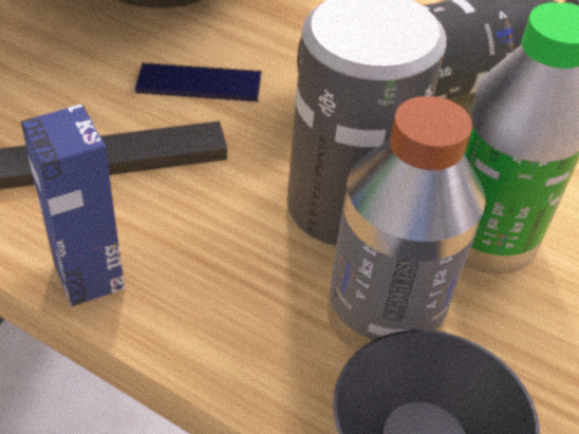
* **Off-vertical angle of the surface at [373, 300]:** 0 degrees
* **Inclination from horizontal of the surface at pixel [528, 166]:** 90 degrees
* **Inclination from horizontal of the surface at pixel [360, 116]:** 90 degrees
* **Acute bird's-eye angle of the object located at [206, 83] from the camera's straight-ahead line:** 89 degrees
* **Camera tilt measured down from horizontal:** 47 degrees
